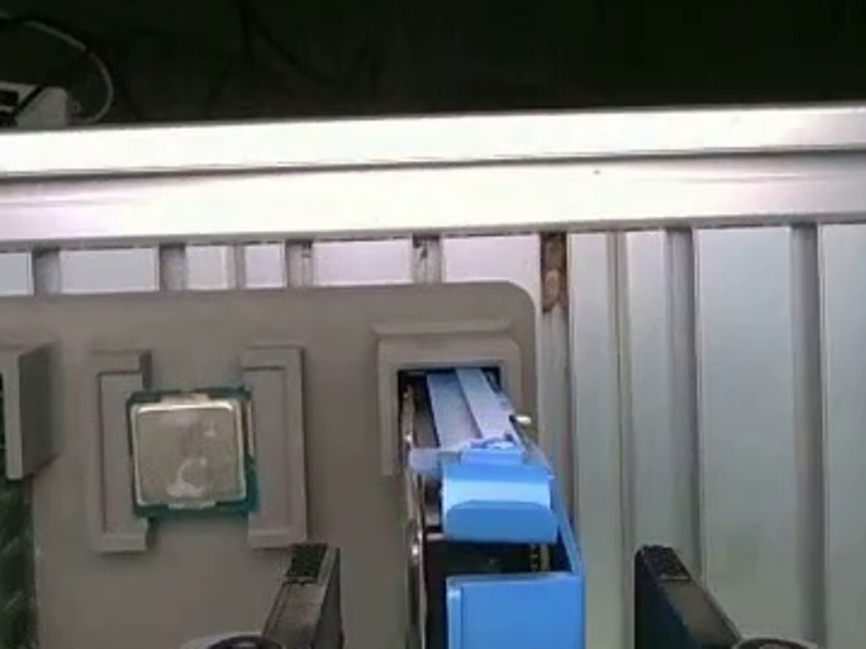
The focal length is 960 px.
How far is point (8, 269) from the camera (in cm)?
29.6
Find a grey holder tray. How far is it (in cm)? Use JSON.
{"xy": [73, 331], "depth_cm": 28.9}
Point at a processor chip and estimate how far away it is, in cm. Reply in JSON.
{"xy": [186, 454], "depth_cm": 27.8}
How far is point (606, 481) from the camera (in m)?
0.302
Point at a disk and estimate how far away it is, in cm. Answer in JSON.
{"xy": [510, 647], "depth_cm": 14.1}
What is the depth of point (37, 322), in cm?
28.9
